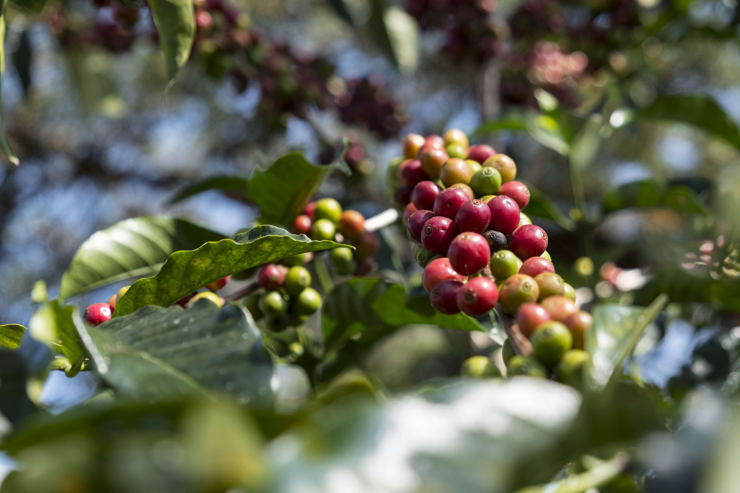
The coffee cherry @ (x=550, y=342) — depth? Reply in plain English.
The estimated depth of the coffee cherry @ (x=550, y=342) from the camera is 25 centimetres.
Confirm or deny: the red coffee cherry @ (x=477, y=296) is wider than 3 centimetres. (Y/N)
N.
